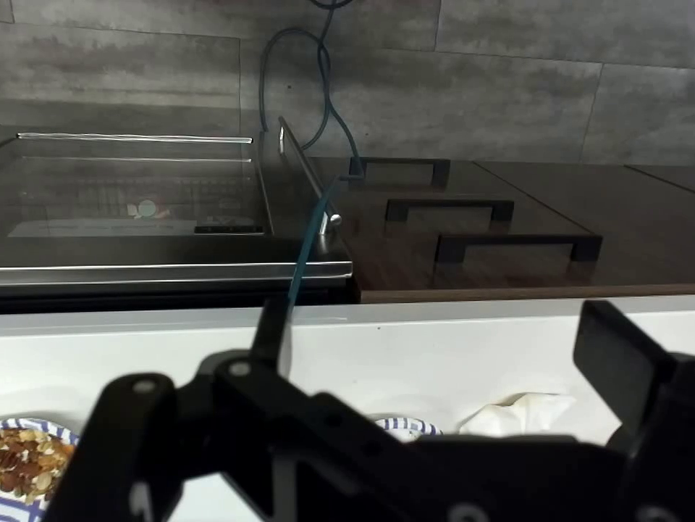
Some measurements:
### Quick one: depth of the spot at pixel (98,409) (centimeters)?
9.9

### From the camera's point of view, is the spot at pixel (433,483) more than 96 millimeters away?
no

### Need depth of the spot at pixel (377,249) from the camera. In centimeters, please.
68.3

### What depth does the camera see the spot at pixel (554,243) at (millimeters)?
729

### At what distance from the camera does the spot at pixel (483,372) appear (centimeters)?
58.2

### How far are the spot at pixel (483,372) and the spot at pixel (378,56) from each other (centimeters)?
94.0

